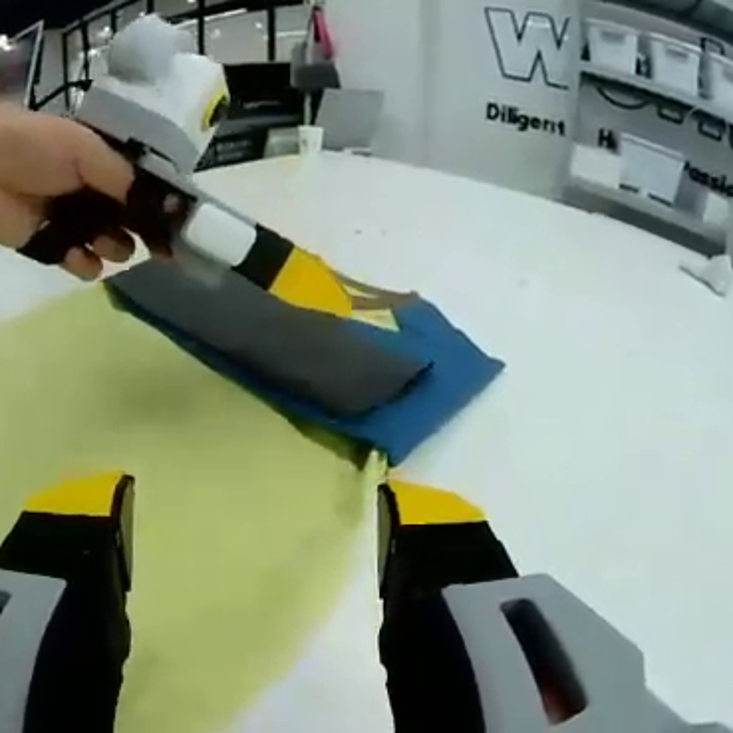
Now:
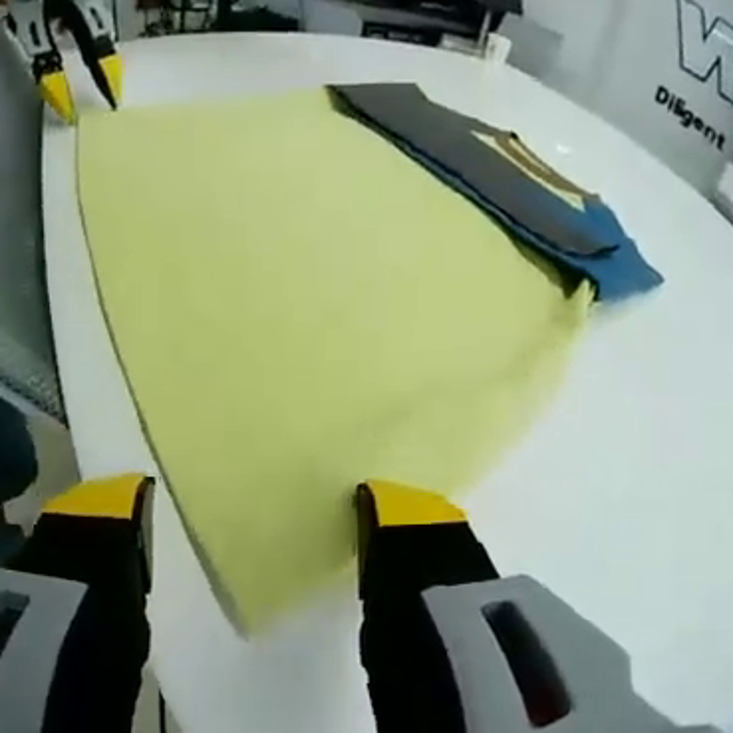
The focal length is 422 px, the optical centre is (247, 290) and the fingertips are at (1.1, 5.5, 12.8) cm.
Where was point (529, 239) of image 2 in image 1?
[309, 416]
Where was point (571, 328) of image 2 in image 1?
[355, 519]
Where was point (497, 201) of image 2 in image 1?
[276, 376]
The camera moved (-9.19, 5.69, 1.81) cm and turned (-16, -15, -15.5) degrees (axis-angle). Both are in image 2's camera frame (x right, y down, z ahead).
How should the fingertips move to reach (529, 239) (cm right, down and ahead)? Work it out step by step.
Same point in image 1: (309, 416)
Lens distortion: too large to triangulate
Estimated depth ≈ 22.7 cm
Right of the camera ≈ 18.2 cm
Down from the camera ≈ -3.3 cm
From the fingertips = (right, down, depth) - fingertips = (18.2, -3.3, 22.7) - (1.1, 5.5, 12.8) = (17.1, -8.8, 9.9) cm
Between the fingers? no
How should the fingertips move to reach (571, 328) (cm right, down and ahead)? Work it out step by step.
Same point in image 1: (355, 519)
Lens distortion: too large to triangulate
Estimated depth ≈ 18.0 cm
Right of the camera ≈ 17.7 cm
Down from the camera ≈ 2.1 cm
From the fingertips = (right, down, depth) - fingertips = (17.7, 2.1, 18.0) - (1.1, 5.5, 12.8) = (16.6, -3.4, 5.2) cm
Between the fingers? no
